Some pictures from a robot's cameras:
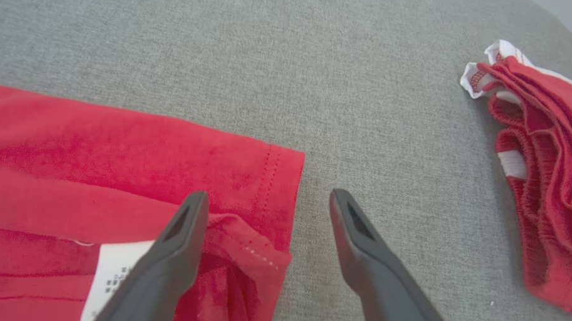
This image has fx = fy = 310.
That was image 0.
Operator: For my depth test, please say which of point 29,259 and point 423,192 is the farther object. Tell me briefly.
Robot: I think point 423,192.
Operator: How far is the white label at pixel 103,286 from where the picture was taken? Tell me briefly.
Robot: That's 11.3 centimetres.
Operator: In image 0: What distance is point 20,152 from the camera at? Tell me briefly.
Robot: Approximately 13.3 centimetres.
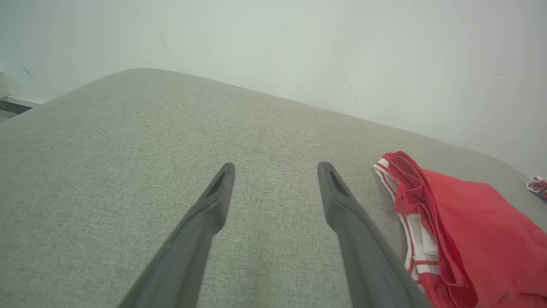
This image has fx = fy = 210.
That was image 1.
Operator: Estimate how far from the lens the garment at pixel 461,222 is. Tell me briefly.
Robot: I'd estimate 20.9 centimetres.
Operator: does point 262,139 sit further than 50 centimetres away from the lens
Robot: No
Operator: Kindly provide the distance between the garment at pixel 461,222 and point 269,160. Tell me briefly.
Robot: About 22.0 centimetres.
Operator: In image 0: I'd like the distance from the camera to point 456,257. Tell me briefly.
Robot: Somewhere near 15.6 centimetres.
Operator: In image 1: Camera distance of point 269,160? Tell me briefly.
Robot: I'd estimate 25.6 centimetres.
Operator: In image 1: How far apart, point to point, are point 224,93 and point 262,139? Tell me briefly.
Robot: 17.0 centimetres
